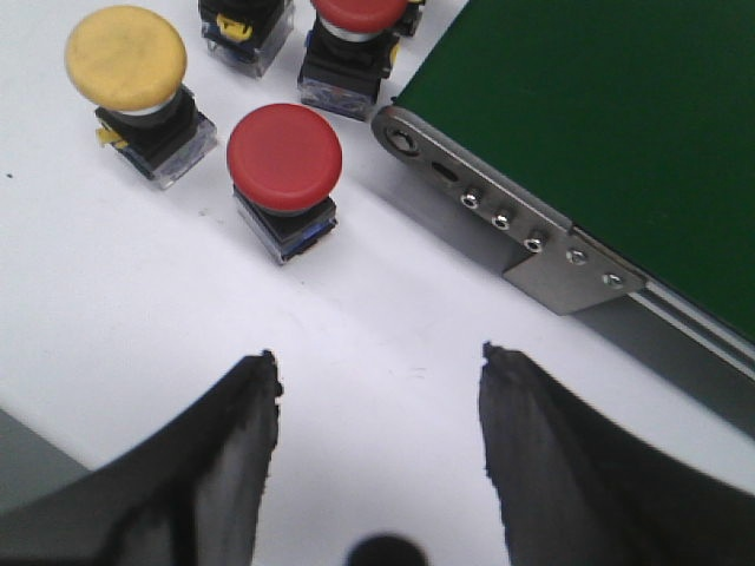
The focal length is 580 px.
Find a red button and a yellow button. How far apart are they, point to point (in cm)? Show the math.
Red button: pixel (284, 147), depth ≈ 19.4 cm
Yellow button: pixel (124, 52), depth ≈ 19.2 cm
Gap across the image ≈ 6.1 cm
Depth gap = 19.4 − 19.2 = 0.2 cm
Total distance = √(gap across the image² + depth gap²) = √(6.1² + 0.2²) = 6.1 cm
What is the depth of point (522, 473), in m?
0.098
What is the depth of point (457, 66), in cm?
21.7
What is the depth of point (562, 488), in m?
0.081
